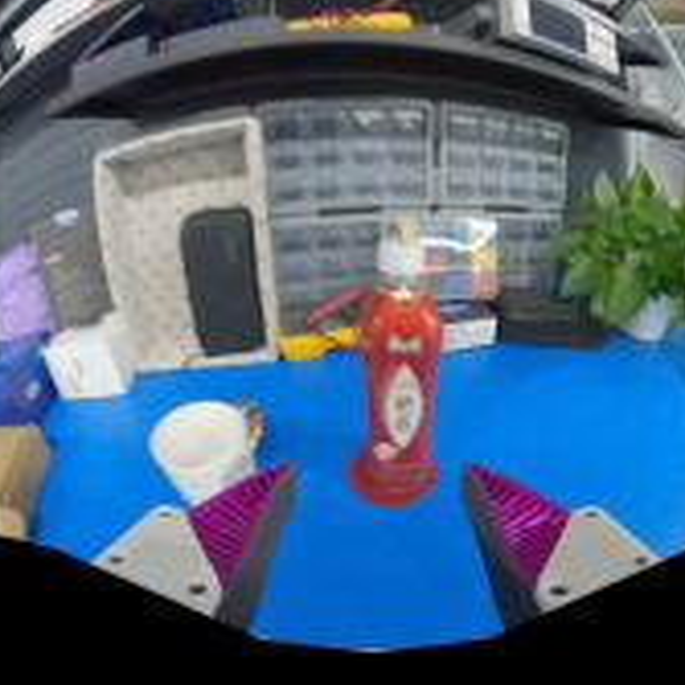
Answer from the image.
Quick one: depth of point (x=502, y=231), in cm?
Approximately 58.7 centimetres.
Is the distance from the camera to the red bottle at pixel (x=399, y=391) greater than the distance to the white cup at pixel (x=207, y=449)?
No.
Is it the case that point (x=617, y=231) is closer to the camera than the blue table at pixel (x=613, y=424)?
No.
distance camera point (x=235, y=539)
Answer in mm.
93 millimetres.
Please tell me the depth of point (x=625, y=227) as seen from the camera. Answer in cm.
Roughly 40.9 centimetres from the viewpoint.
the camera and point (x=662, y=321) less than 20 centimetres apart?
No.
